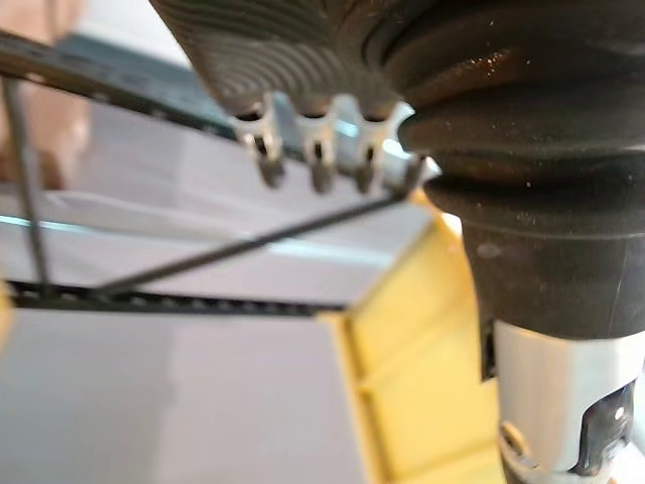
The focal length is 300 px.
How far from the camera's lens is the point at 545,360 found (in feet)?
0.26

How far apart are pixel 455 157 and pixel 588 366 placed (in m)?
0.06

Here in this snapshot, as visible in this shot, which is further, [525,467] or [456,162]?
[525,467]

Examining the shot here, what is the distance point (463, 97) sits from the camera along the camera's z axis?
2.41 inches

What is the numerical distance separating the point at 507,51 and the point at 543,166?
0.02 meters

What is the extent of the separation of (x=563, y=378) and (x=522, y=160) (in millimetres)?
57

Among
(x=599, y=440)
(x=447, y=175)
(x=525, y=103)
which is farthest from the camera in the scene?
(x=599, y=440)

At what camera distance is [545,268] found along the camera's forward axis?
0.227 ft

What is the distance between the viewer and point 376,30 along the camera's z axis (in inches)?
2.51

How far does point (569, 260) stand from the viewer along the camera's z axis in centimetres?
6.6

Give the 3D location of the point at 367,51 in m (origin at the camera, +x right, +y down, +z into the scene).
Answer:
(0.008, -0.045, 0.070)

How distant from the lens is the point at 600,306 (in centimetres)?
6.7

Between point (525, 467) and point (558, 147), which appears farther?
point (525, 467)

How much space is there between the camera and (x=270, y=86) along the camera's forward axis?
0.302ft

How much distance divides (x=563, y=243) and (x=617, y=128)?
23mm

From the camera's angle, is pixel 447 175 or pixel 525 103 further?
pixel 447 175

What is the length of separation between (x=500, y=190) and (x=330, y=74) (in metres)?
0.06

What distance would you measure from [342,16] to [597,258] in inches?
2.88

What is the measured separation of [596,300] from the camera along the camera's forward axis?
6.7 centimetres

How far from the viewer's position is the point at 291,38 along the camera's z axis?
75 mm

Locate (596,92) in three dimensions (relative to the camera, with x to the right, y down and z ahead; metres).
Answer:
(0.044, -0.026, 0.050)

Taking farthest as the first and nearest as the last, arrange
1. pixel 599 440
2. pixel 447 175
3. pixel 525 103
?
pixel 599 440 → pixel 447 175 → pixel 525 103

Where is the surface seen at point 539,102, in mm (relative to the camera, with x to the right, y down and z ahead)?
(36, -25, 53)
